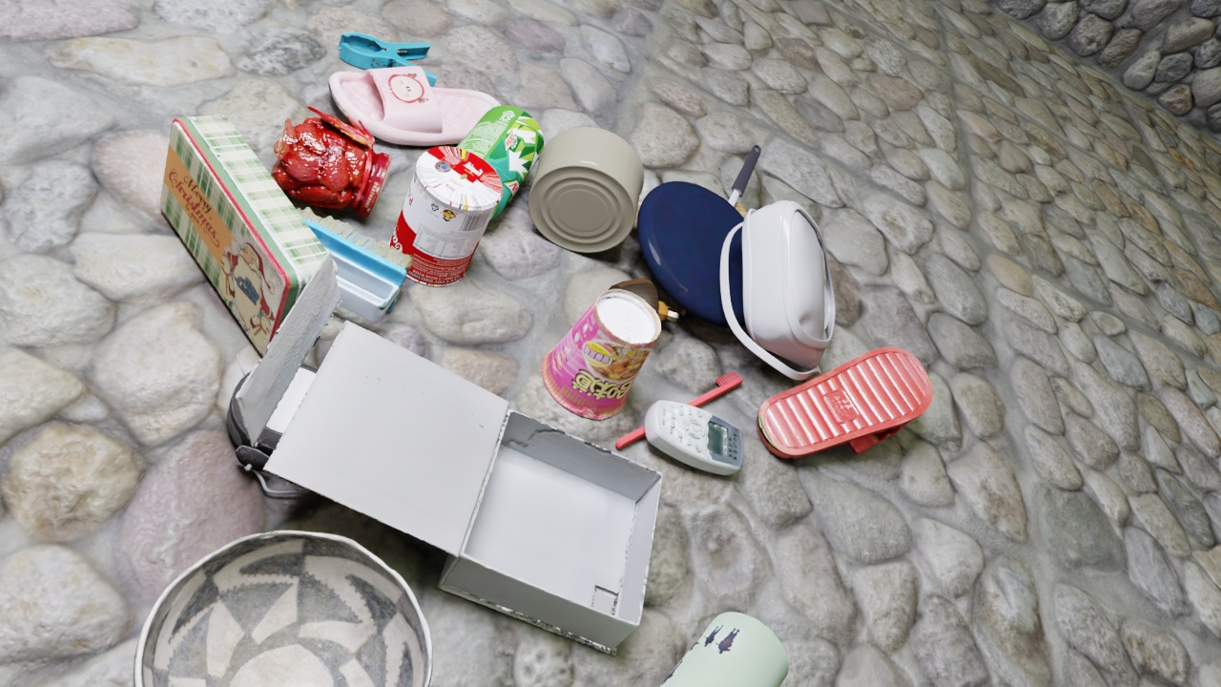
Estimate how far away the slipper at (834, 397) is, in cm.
102.4
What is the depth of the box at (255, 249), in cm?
76.9
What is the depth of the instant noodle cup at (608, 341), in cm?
87.9
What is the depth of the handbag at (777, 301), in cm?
105.6
